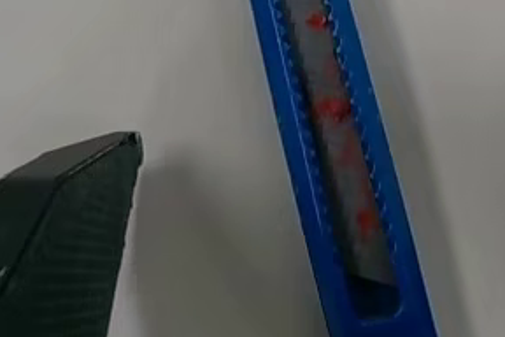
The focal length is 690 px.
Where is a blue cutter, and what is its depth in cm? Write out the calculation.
Location: (330, 129)
Opposite edges: (271, 85), (366, 61)
Size in the image = √((366 - 271)² + (85 - 61)²) = 98 px
Actual size ≈ 1.5 cm
Distance = focal length · actual size / size in the image = 690 · 1.5 / 98 = 10.6 cm
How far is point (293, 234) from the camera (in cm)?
10.7
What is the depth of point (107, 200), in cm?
8.8
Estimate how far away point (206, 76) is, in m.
0.117
